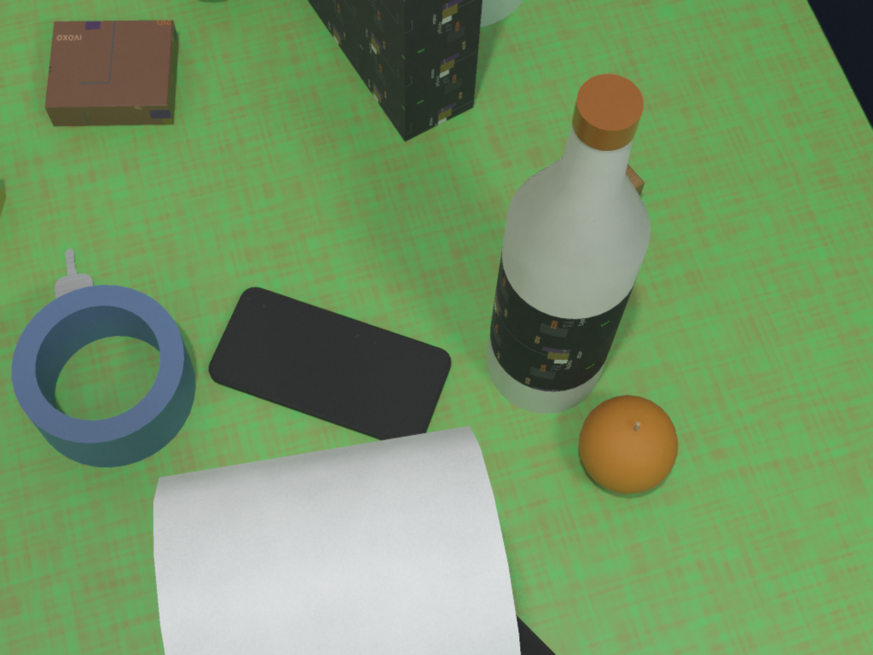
distance camera to the box seen at (112, 72): 90.0 cm.
distance camera to the bottle seen at (570, 257): 64.8 cm.
distance camera to point (52, 113): 89.5 cm.
distance camera to the phone seen at (330, 366): 83.3 cm.
